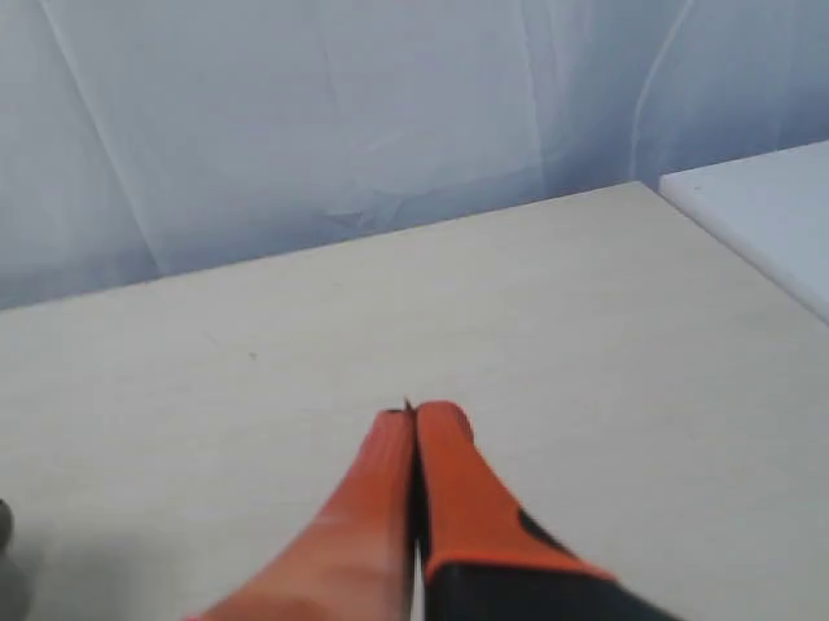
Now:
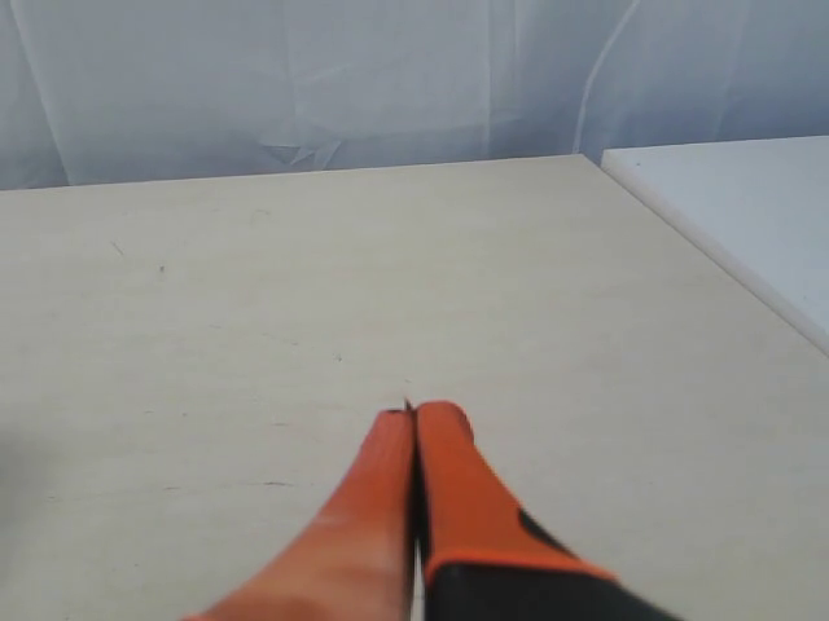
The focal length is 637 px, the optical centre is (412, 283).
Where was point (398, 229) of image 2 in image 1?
[464, 289]
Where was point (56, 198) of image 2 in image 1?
[153, 293]
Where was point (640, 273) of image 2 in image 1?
[710, 312]
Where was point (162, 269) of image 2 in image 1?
[254, 357]
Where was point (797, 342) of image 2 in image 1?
out of view
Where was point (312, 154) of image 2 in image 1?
[375, 216]
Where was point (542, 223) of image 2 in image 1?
[605, 265]
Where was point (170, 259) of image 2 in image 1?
[260, 345]
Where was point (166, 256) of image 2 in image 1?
[256, 343]
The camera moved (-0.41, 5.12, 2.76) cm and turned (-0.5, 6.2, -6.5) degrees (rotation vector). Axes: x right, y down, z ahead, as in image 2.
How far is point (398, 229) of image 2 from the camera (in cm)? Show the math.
Same point in image 1: (464, 289)
Lens distortion: small
Without the rotation = (464, 289) rotated by (0.5, -6.2, 6.5) degrees = (394, 285)
Disparity in y = 285 - 229 = 56 px
Pixels from centre = 285 - 283 = 2 px
Depth = (focal length * move down - pixels from centre * move ahead) / disparity = (637 * 5.12 - 2 * 2.76) / 56 = (3261.44 - 5.52) / 56 = 3255.92 / 56 = 58.1 cm
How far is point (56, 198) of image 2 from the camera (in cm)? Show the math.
Same point in image 1: (153, 293)
Lens distortion: small
Without the rotation = (153, 293) rotated by (0.5, -6.2, 6.5) degrees = (70, 253)
Disparity in y = 253 - 198 = 55 px
Pixels from centre = 253 - 283 = -30 px
Depth = (focal length * move down - pixels from centre * move ahead) / disparity = (637 * 5.12 - (-30) * 2.76) / 55 = (3261.44 - (-82.8)) / 55 = 3344.24 / 55 = 60.8 cm
